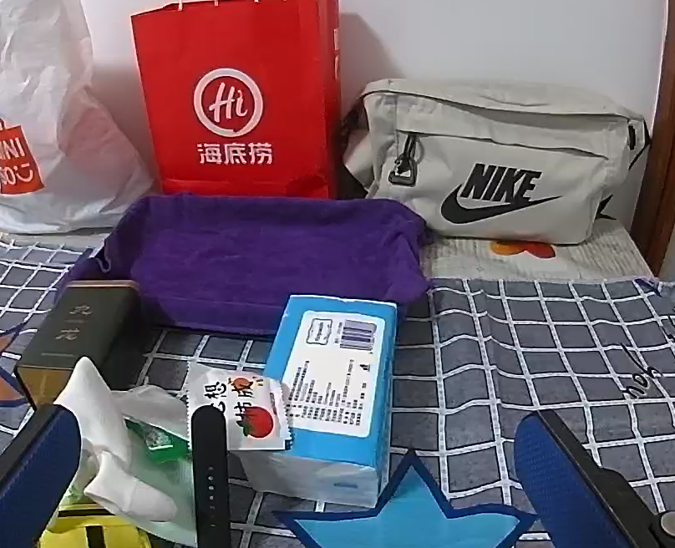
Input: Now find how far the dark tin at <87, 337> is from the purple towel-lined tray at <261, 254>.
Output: about 9.7 inches
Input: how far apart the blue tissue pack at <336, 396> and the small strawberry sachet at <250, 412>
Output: about 2.3 inches
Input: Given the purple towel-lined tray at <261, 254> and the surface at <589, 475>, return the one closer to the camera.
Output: the surface at <589, 475>
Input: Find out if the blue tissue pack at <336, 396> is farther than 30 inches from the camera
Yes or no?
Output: no
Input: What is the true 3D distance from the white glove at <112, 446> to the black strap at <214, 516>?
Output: about 2.9 inches
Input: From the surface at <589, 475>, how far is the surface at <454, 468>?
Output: about 11.4 inches
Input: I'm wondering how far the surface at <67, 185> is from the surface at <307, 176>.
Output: about 11.9 inches
